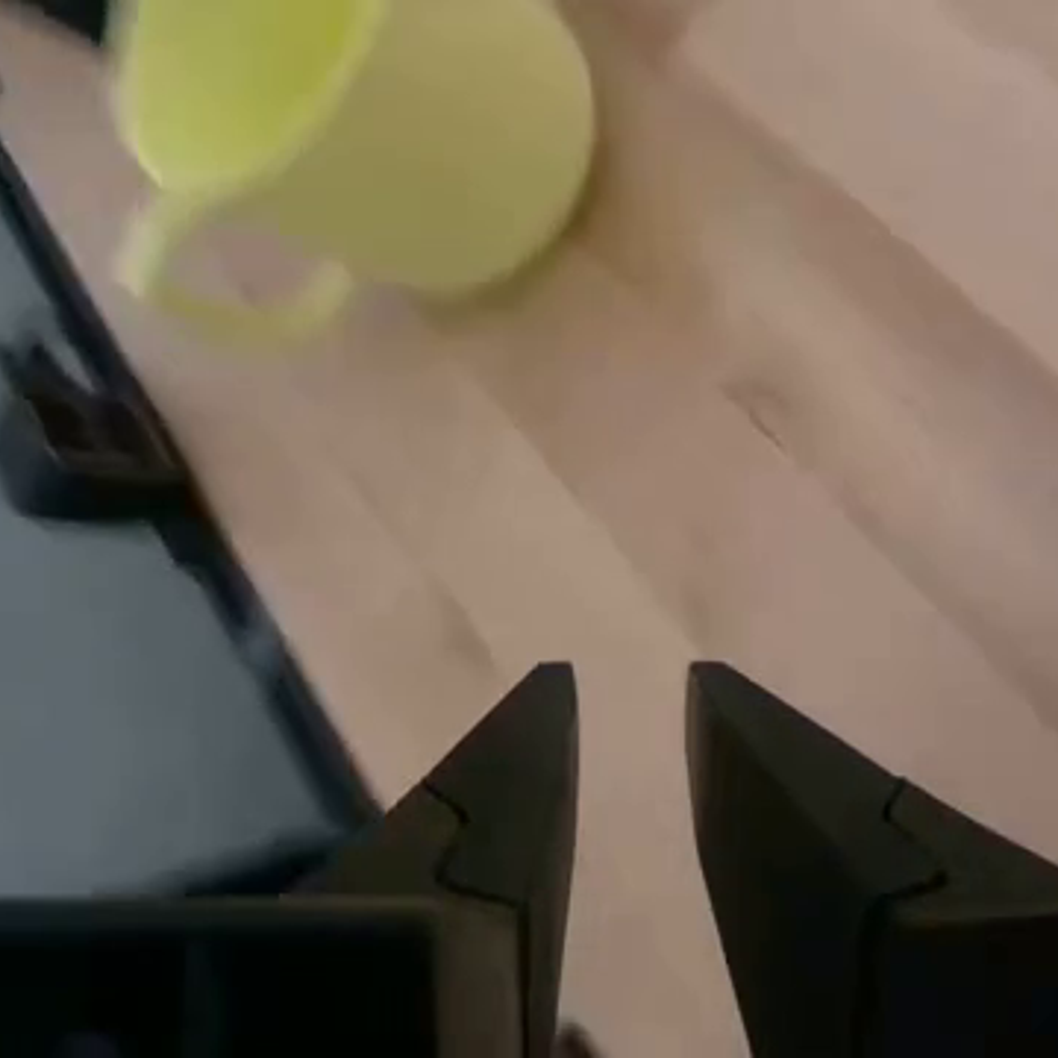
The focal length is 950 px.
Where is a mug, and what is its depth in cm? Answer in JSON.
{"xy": [368, 121], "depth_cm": 18.8}
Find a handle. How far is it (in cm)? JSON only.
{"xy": [283, 321], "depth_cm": 30.3}
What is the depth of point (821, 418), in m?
0.209
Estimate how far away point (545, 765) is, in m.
0.078
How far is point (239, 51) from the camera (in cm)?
23.2
